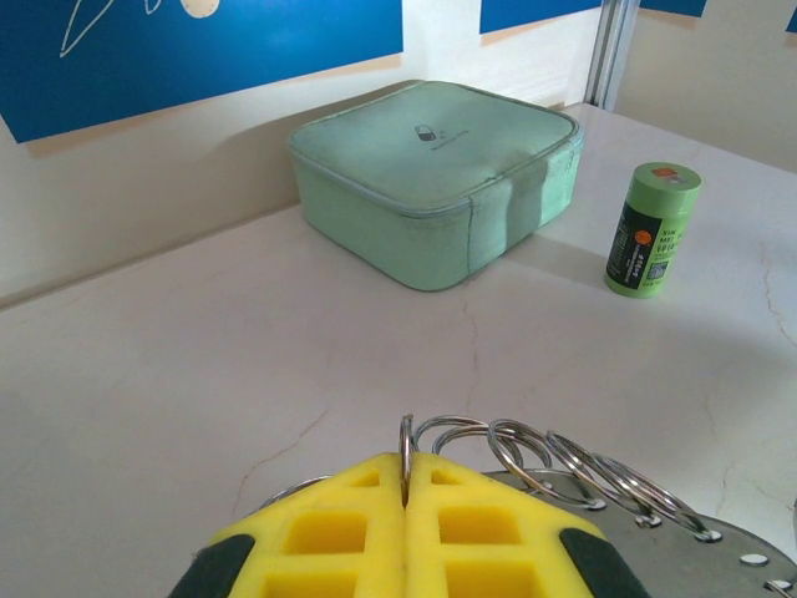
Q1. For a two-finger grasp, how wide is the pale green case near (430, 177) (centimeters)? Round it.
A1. 29

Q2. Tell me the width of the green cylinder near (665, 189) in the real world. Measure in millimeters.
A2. 48

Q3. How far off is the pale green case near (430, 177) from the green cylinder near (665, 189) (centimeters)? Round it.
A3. 19

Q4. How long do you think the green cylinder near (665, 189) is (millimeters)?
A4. 113

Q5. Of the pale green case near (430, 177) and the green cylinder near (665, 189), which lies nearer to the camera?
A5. green cylinder

